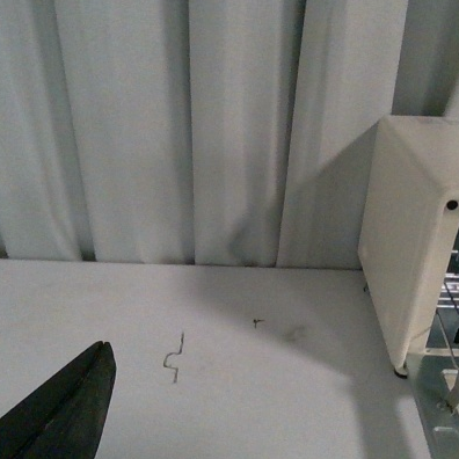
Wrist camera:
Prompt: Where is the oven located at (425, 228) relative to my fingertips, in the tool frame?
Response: right 12.2 centimeters, down 9.0 centimeters and forward 22.7 centimeters

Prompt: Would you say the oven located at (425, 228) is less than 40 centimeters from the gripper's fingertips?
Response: yes

